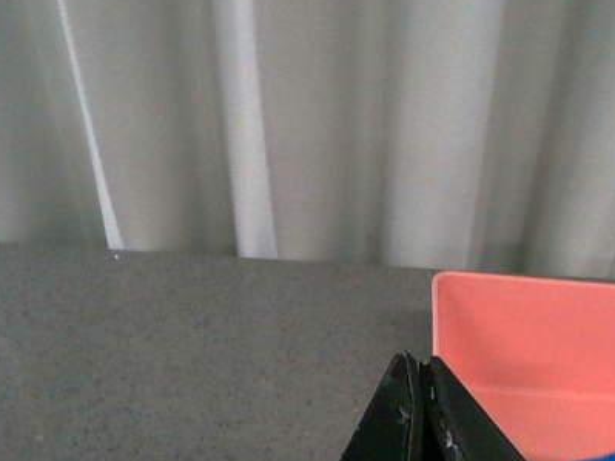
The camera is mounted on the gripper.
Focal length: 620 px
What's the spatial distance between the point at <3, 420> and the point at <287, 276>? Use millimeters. 268 mm.
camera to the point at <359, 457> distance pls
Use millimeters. 73 mm.
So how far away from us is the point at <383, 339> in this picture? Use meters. 0.527 m.
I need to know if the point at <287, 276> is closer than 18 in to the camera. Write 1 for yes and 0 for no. 0
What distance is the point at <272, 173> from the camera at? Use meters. 0.575 m.
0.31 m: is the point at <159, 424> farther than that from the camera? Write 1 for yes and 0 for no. 1
